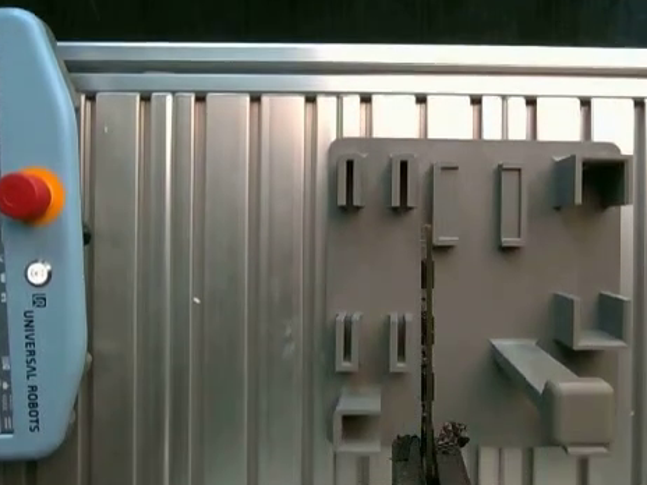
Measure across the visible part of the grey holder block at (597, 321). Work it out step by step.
Actual size ≈ 5.0 cm
Edges: (551, 321), (628, 321)
Size in the image = 628 - 551 = 77 px
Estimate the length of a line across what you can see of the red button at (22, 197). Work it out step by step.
Actual size ≈ 2.8 cm
Edges: (22, 173), (22, 219)
Size in the image = 219 - 173 = 46 px
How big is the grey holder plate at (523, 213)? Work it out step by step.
Actual size ≈ 21.1 cm
Edges: (475, 441), (480, 143)
Size in the image = √((480 - 475)² + (441 - 143)²) = 298 px
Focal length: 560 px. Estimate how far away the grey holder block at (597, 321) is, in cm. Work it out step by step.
Depth = focal length × actual size / size in the image = 560 × 5.0 / 77 = 36.4 cm
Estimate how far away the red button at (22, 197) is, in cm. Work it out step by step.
Depth = focal length × actual size / size in the image = 560 × 2.8 / 46 = 34.1 cm
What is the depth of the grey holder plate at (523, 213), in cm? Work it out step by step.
Depth = focal length × actual size / size in the image = 560 × 21.1 / 298 = 39.7 cm
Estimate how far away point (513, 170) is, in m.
0.380
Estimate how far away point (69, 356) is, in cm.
35.2
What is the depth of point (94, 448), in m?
0.391
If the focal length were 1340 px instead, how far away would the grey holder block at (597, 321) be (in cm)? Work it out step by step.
Depth = focal length × actual size / size in the image = 1340 × 5.0 / 77 = 87.0 cm
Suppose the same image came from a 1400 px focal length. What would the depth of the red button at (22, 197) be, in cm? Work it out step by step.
Depth = focal length × actual size / size in the image = 1400 × 2.8 / 46 = 85.2 cm
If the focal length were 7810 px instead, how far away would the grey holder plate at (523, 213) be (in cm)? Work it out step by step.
Depth = focal length × actual size / size in the image = 7810 × 21.1 / 298 = 553.0 cm
